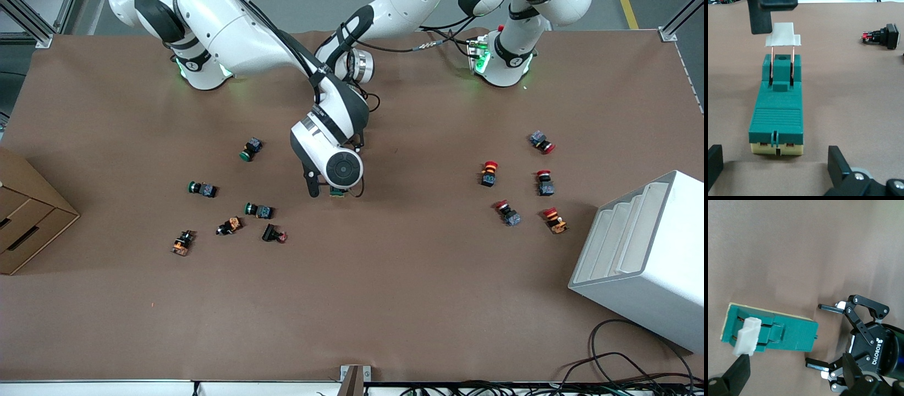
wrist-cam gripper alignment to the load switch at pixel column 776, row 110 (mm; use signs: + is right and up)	[2, 43]
